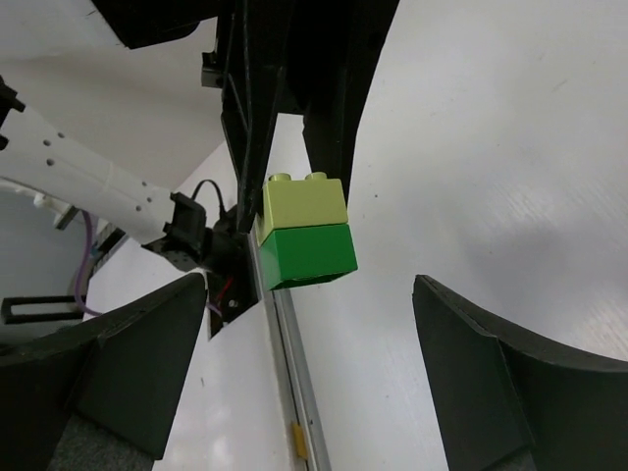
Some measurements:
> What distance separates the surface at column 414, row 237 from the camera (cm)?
The depth is 42 cm.
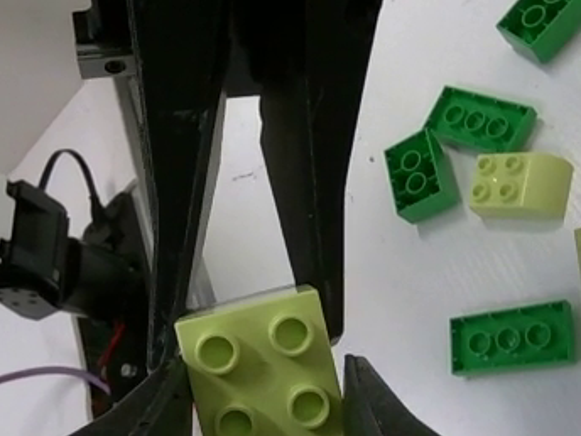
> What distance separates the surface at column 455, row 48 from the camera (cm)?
The depth is 44 cm.
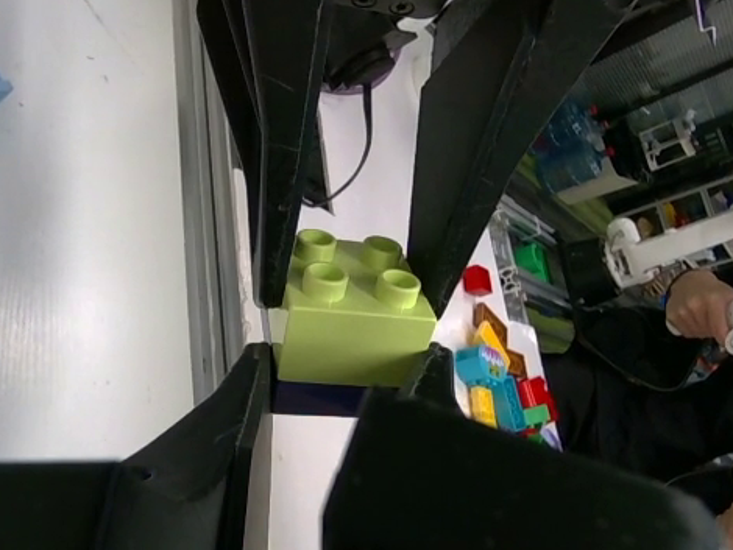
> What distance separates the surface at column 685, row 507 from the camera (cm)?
The depth is 4 cm.
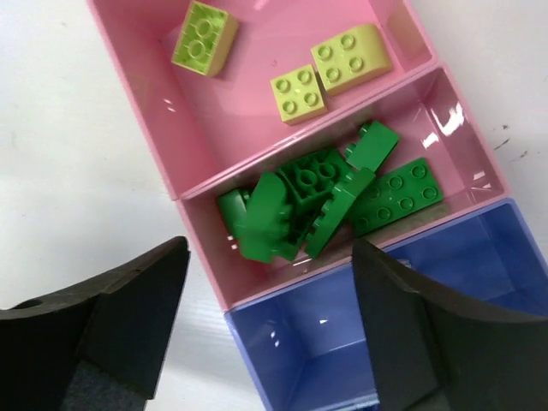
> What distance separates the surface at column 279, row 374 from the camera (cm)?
The depth is 22 cm.
